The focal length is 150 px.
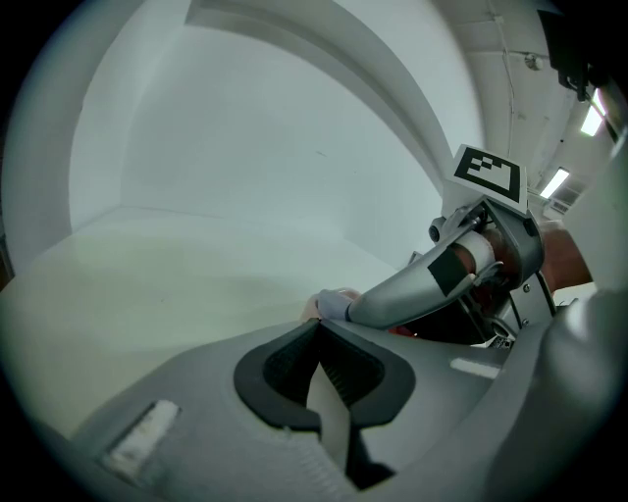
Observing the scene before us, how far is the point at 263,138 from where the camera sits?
1.119 feet

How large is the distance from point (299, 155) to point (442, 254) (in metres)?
0.467

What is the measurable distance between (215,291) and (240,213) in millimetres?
319

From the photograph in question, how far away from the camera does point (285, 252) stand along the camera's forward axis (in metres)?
0.307

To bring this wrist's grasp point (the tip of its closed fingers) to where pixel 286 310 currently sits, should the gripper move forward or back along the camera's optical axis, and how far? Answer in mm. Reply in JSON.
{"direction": "forward", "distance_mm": 54}

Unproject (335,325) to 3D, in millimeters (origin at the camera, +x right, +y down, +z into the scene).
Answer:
(14, 53, 95)

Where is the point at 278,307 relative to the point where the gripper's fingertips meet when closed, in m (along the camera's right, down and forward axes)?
(-0.051, 0.015, 0.053)

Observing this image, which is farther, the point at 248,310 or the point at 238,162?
the point at 238,162

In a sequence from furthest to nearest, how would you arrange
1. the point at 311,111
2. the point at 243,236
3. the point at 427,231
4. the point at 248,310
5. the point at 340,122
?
the point at 427,231
the point at 340,122
the point at 311,111
the point at 243,236
the point at 248,310

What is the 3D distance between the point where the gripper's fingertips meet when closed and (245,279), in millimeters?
127

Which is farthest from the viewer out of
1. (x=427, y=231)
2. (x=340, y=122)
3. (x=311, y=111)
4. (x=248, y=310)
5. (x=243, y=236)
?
(x=427, y=231)

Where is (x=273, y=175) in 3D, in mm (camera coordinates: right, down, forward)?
(-124, -215, 404)

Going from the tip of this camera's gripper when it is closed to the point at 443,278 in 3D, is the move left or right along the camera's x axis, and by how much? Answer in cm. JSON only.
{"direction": "right", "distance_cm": 6.1}

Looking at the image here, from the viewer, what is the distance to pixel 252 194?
0.398m

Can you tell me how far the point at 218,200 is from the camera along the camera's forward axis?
0.354 metres

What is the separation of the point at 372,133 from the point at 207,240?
2.220 ft

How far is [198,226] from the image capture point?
0.270 metres

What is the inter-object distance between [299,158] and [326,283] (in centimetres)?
38.7

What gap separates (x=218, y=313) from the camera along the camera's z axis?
0.403ft

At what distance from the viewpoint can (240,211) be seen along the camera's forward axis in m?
0.401

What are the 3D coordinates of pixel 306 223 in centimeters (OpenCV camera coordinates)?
(-3.2, -9.3, 53.2)

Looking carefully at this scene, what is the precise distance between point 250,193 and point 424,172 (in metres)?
1.049

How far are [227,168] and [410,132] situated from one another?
882 millimetres

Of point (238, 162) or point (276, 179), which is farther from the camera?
point (276, 179)

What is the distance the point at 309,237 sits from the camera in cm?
46.8

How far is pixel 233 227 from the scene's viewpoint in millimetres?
332

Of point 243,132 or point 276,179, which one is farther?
point 276,179
